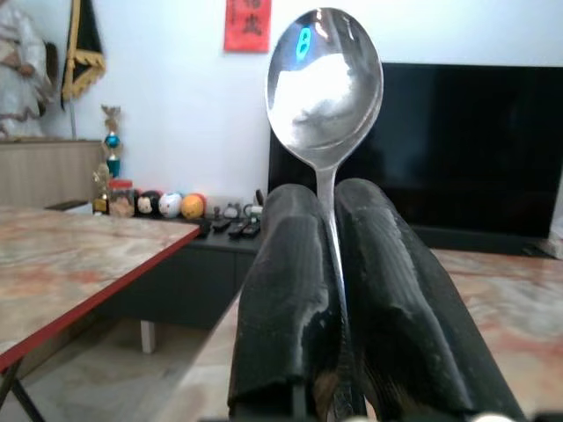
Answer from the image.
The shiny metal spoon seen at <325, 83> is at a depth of 4.4 in.
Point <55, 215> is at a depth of 37.6 in.
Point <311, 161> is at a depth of 4.4 in.
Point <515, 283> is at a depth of 24.4 in.
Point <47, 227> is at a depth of 34.2 in.
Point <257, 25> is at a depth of 55.6 in.
